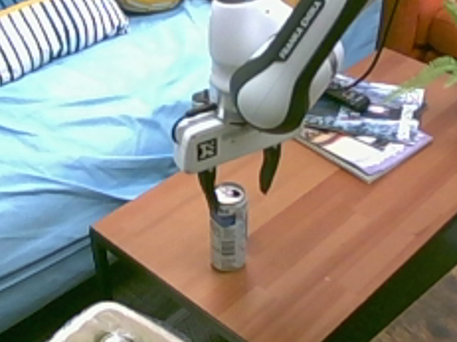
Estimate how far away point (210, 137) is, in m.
1.08
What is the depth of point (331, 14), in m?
0.84
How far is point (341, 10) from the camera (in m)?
0.83
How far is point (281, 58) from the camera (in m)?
0.88
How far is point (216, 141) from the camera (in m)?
1.09
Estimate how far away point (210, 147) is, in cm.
108.5
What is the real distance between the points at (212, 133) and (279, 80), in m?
0.21
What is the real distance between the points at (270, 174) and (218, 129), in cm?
15.3
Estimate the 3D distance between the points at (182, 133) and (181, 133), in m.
0.003
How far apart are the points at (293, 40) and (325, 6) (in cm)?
5.4
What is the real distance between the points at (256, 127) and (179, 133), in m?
0.16
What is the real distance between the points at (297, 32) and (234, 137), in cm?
27.5
